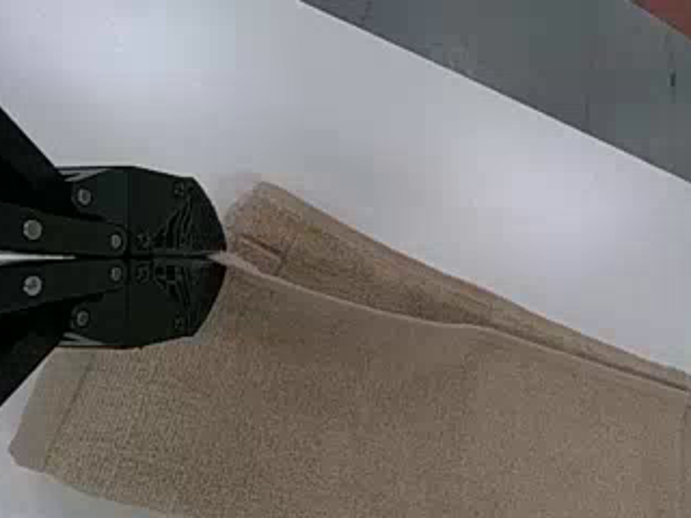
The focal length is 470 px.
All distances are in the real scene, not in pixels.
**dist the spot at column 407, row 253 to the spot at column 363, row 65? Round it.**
They're about 15 cm apart.

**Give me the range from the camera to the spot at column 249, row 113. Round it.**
32 cm or so.

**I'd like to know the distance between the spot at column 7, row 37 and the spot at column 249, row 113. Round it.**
About 14 cm apart.

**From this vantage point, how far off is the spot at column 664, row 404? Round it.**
Roughly 36 cm.

